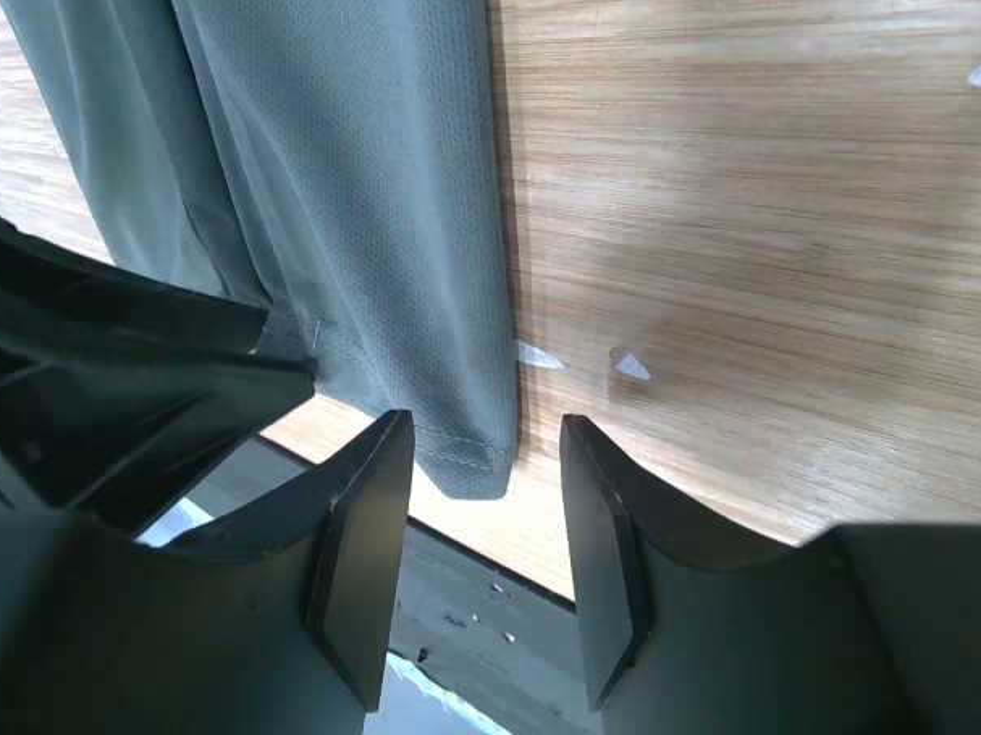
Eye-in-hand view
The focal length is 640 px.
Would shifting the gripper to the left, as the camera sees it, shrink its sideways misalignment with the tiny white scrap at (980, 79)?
no
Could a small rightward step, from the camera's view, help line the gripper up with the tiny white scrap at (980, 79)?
yes
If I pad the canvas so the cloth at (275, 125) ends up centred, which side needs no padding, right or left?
right
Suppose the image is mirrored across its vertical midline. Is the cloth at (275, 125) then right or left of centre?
right
